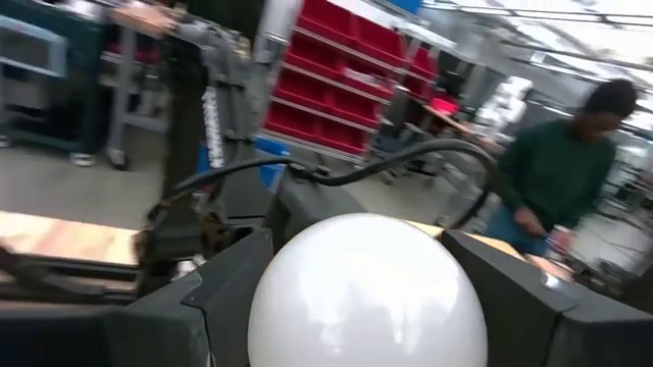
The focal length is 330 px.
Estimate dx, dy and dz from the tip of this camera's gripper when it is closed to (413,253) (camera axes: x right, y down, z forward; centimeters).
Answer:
(1.2, 0.0, -2.2)

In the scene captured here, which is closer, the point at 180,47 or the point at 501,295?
the point at 501,295

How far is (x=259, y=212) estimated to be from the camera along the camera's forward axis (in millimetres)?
262

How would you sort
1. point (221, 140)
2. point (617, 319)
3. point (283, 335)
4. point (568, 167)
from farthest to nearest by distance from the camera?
point (568, 167)
point (221, 140)
point (283, 335)
point (617, 319)

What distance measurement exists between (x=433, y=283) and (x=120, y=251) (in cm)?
55.7

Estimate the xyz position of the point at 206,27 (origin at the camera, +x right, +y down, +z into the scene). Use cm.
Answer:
(-10.8, -14.0, 29.0)

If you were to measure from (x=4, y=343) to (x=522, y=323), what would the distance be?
0.088 meters

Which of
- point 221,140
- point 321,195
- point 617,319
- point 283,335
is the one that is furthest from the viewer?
point 221,140

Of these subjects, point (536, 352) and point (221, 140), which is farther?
point (221, 140)

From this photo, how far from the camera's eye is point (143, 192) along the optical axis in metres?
1.868

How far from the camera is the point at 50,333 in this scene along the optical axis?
0.110 feet

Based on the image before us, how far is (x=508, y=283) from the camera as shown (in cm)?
7.7

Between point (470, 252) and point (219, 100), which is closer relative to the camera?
point (470, 252)

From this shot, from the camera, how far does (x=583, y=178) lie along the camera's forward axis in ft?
3.876

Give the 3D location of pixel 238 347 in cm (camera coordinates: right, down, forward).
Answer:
(-2.3, 4.1, 8.3)

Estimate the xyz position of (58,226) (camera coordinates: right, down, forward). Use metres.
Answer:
(-0.414, 0.065, 0.499)

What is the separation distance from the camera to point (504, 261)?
82 millimetres

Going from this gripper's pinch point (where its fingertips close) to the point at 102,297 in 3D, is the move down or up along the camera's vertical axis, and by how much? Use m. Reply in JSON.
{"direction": "down", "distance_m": 0.128}

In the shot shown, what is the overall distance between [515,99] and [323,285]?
129.69 inches

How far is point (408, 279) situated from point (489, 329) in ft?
0.084

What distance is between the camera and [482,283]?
0.286 feet

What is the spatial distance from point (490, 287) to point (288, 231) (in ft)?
0.393

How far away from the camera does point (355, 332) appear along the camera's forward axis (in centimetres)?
7.4

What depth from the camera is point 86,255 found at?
1.560 feet

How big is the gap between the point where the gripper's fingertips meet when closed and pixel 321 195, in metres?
0.096

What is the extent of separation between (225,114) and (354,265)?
23.2 cm

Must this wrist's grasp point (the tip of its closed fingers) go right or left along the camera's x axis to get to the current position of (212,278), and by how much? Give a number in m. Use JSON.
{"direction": "left", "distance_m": 0.036}
